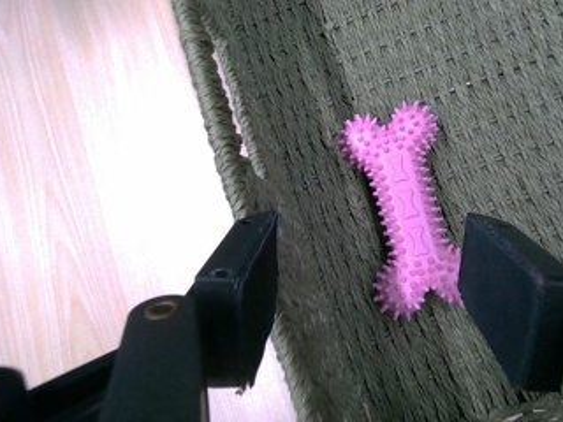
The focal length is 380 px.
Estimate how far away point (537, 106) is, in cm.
23.1
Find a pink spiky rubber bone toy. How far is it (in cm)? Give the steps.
Position in the image: (405, 213)
Opposite edges: (387, 124), (425, 295)
Span in the image = sqrt((425 - 387)^2 + (295 - 124)^2) = 175 px
Physical span: about 9.5 cm
Depth = focal length * physical span / span in the image = 380 * 9.5 / 175 = 20.6 cm
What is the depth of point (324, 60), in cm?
25.5
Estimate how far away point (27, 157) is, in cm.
28.7
